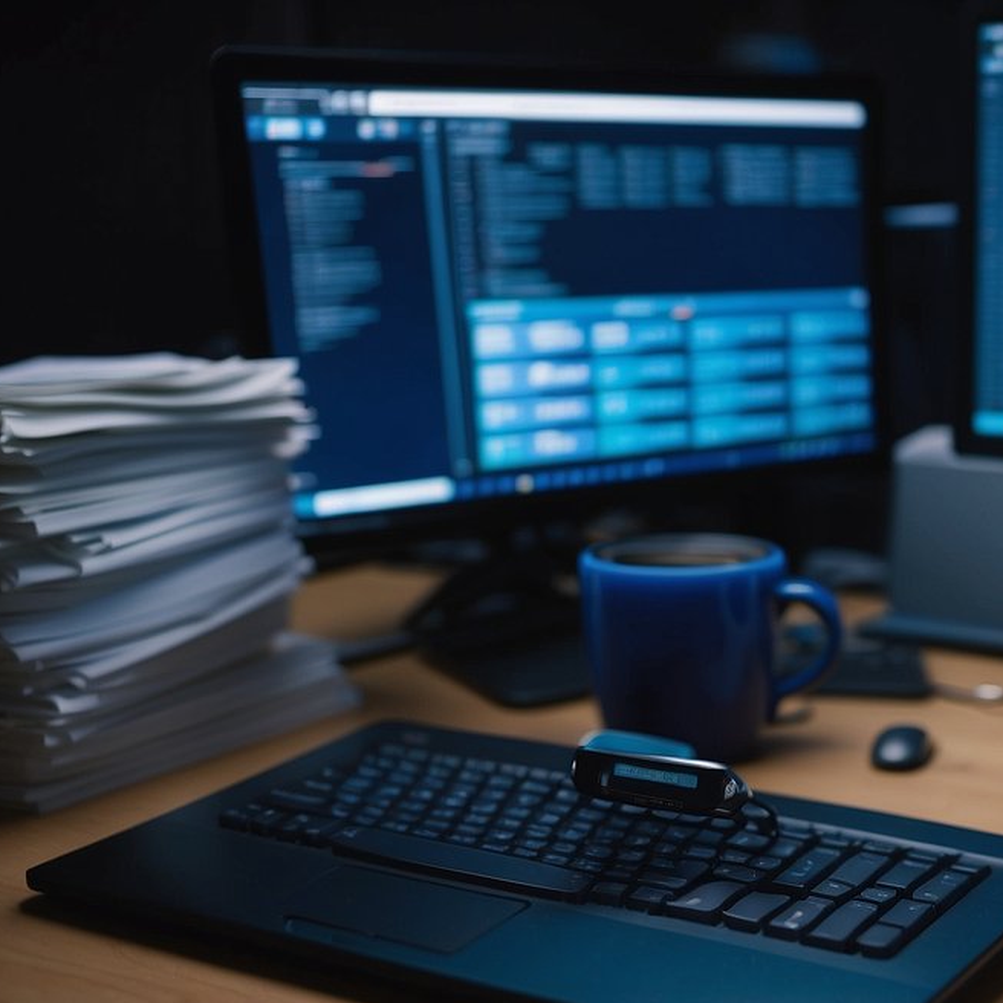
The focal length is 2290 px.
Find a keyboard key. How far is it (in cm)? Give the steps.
Location: (460, 863)
Edge pixels: (331, 837), (587, 887)
Size in the image = √((587 − 331)² + (887 − 837)²) = 261 px
Actual size ≈ 9.0 cm
Depth = focal length × actual size / size in the image = 2290 × 9.0 / 261 = 79.0 cm
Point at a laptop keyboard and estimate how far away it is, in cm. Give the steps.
Location: (615, 850)
Edge pixels: (220, 817), (960, 899)
Size in the image = √((960 − 220)² + (899 − 817)²) = 745 px
Actual size ≈ 25.7 cm
Depth = focal length × actual size / size in the image = 2290 × 25.7 / 745 = 79.0 cm
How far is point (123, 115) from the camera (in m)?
1.116
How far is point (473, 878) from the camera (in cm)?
77.9
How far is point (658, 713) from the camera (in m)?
0.925
